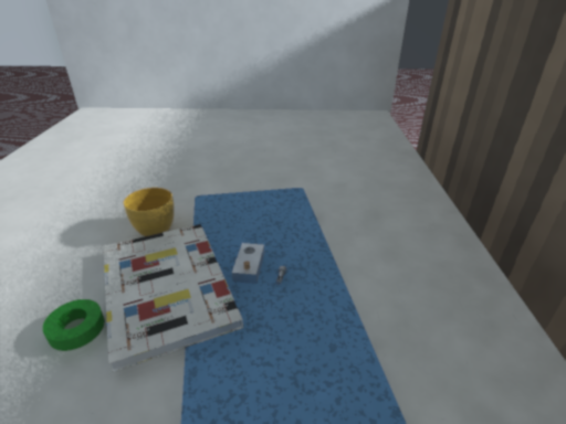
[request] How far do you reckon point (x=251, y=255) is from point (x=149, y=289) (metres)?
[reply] 0.148
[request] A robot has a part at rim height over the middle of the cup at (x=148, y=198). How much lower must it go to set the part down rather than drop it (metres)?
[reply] 0.056
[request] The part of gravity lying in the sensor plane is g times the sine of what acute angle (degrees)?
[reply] 57
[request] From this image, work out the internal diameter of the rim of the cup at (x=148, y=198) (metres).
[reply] 0.075
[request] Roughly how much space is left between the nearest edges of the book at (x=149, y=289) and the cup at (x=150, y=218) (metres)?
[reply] 0.013
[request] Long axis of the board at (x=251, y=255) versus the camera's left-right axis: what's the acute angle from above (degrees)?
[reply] 83
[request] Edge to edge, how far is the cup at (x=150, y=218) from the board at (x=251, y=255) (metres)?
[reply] 0.138
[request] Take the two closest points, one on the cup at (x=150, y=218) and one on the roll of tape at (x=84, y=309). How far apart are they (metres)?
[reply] 0.153
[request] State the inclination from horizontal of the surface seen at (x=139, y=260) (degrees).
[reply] 0
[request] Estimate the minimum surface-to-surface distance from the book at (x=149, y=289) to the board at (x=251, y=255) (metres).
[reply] 0.012
